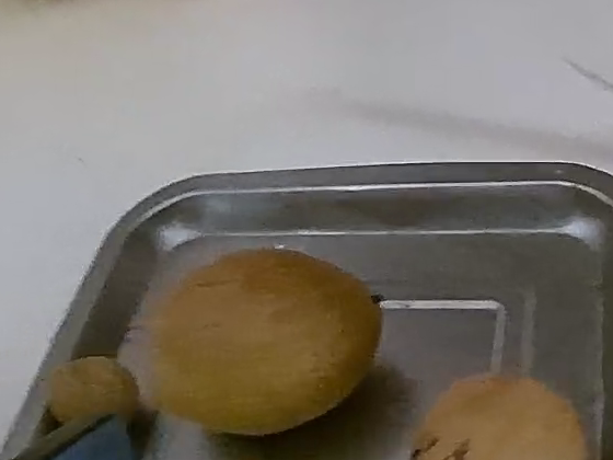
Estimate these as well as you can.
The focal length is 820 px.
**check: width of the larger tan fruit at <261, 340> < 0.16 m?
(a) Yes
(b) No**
(a) Yes

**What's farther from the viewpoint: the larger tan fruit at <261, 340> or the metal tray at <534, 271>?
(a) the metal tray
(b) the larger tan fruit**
(a) the metal tray

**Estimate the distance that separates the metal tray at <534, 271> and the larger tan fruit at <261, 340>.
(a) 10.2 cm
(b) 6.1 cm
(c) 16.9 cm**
(a) 10.2 cm

